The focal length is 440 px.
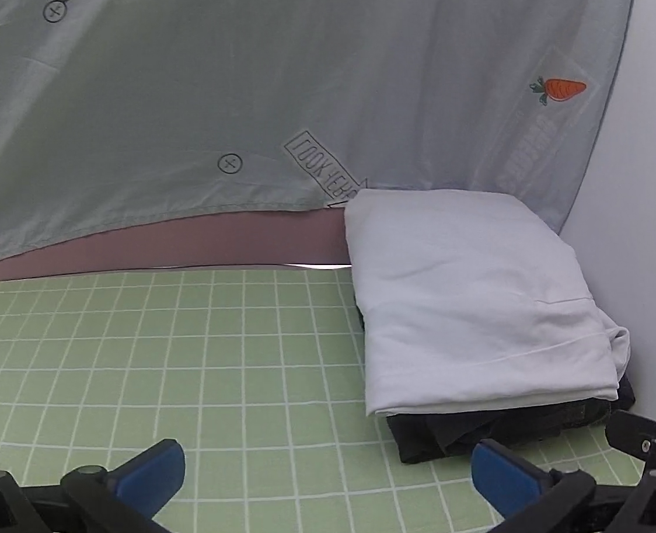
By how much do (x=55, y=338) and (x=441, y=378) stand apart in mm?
391

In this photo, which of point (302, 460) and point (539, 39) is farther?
point (539, 39)

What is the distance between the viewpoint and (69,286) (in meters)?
0.487

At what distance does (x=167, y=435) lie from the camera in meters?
0.328

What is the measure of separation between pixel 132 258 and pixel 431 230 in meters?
0.379

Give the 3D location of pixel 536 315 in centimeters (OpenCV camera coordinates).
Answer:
(17.2, 3.6, 33.2)

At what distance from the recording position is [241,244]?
1.871ft

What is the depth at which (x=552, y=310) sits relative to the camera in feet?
1.096

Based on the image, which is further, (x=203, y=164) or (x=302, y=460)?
(x=203, y=164)

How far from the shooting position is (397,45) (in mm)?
464

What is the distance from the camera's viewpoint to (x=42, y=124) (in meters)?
0.437

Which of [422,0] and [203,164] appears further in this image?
[203,164]

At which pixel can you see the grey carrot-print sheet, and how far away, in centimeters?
(212, 61), 45.0 centimeters

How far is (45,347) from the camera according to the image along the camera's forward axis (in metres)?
0.393

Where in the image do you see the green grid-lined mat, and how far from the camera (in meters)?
(94, 370), 0.377 meters

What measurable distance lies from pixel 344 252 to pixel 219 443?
0.330m

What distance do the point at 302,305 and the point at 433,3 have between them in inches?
15.25

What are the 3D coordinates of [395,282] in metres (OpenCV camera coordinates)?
(0.059, 0.013, 0.378)

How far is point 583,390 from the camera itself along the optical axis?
299 millimetres
